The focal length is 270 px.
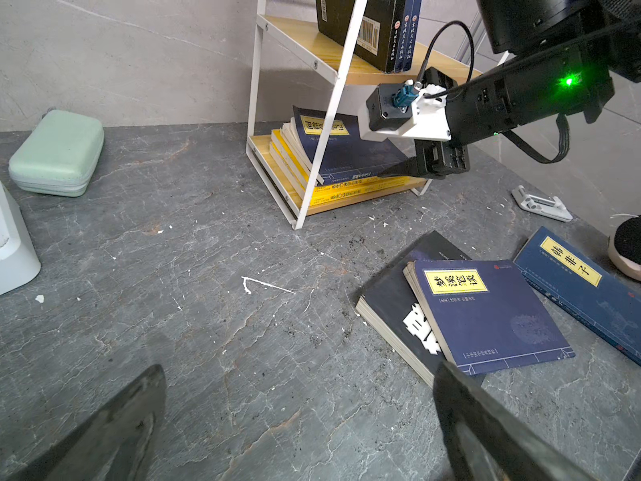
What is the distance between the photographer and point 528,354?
0.346 metres

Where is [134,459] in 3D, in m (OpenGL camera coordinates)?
(-0.056, -0.062, -0.080)

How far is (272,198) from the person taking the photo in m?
0.440

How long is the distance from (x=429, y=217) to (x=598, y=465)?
1.112 ft

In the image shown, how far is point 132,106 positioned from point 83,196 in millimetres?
215

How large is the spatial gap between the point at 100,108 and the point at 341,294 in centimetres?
51.4

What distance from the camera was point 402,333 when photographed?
12.59 inches

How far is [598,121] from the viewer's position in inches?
25.19

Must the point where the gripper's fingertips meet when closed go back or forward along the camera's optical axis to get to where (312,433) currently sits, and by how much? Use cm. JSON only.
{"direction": "forward", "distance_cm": 15.3}

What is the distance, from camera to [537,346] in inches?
14.12

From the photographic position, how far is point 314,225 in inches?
16.61

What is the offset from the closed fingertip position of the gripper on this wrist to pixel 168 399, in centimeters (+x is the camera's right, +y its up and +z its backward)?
(-12.7, -8.4, -13.9)

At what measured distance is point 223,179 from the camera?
0.439 m

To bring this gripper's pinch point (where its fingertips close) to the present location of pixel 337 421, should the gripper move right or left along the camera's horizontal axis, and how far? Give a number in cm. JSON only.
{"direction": "right", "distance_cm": 2.3}

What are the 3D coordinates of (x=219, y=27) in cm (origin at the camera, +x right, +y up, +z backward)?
(-18.4, 36.1, -46.1)

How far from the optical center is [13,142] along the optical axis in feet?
1.239

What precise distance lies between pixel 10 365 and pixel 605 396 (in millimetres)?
632

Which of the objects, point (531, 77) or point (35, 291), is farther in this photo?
point (35, 291)

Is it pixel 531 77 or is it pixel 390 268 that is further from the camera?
pixel 390 268

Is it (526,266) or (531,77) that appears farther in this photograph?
(526,266)

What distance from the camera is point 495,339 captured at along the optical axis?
34.5 cm

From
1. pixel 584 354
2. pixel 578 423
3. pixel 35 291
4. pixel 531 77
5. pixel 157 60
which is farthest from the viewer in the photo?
pixel 157 60

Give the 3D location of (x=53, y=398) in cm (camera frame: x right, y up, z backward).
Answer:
(-22.2, -12.2, -21.3)

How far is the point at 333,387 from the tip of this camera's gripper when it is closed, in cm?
20.5

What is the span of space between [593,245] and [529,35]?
556 mm

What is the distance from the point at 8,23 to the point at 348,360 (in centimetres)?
62.0

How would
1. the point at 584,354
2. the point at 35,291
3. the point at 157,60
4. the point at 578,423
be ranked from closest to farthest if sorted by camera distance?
the point at 35,291, the point at 578,423, the point at 584,354, the point at 157,60
